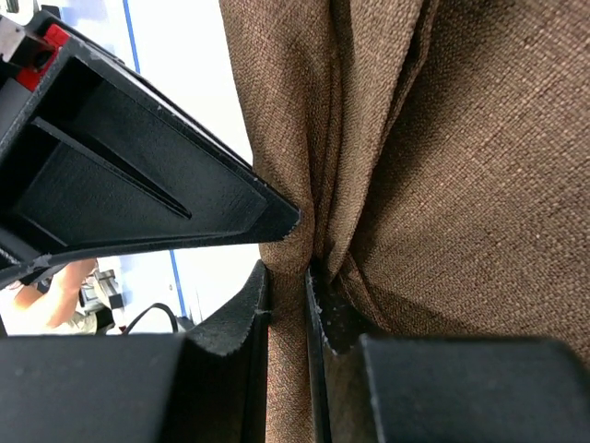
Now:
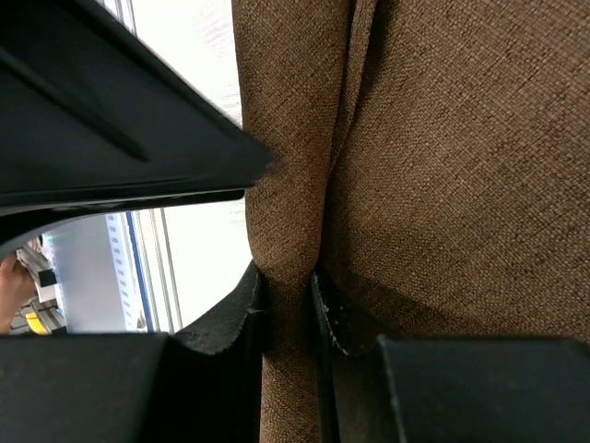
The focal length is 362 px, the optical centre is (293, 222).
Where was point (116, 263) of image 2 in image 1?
hidden
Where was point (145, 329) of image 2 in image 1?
[177, 294]
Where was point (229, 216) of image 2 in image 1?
hidden
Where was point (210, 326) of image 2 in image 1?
on the gripper
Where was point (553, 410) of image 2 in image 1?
on the gripper
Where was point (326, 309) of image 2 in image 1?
on the gripper
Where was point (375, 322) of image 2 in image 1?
on the gripper
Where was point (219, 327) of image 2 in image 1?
on the gripper
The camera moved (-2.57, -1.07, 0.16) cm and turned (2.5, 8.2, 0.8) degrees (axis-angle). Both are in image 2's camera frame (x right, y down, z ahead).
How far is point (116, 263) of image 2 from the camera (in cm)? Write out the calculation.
Same point in image 1: hidden, so can't triangulate
Estimated depth ≈ 35.9 cm
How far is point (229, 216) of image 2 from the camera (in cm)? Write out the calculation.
Same point in image 1: hidden, so can't triangulate
Estimated depth ≈ 19.5 cm
